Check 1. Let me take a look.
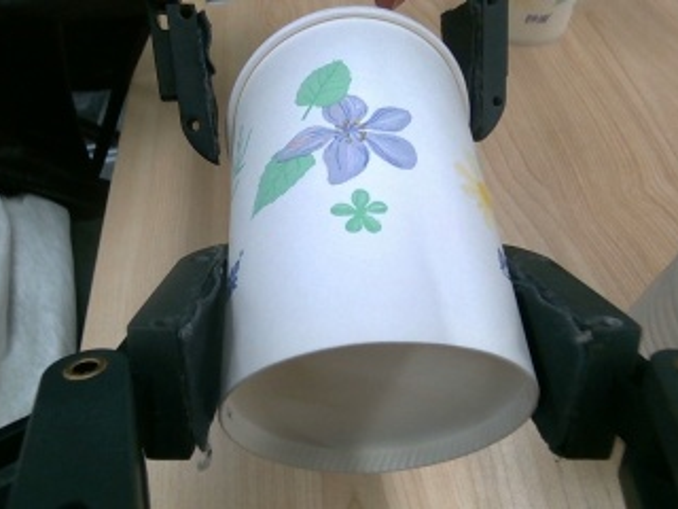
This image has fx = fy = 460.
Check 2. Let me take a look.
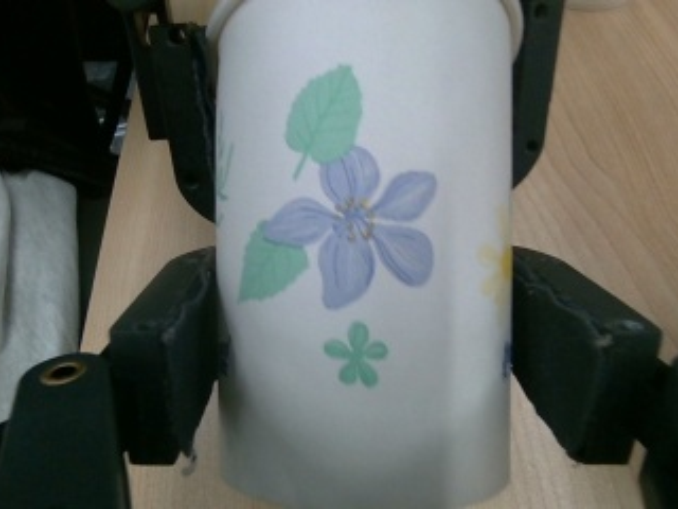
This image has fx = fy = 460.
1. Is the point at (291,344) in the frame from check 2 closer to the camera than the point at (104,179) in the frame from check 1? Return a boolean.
true
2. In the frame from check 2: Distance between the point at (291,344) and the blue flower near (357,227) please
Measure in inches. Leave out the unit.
0.8
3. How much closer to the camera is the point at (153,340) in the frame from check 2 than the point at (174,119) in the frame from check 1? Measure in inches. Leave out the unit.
10.3
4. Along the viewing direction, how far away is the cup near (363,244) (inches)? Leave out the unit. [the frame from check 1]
2.7
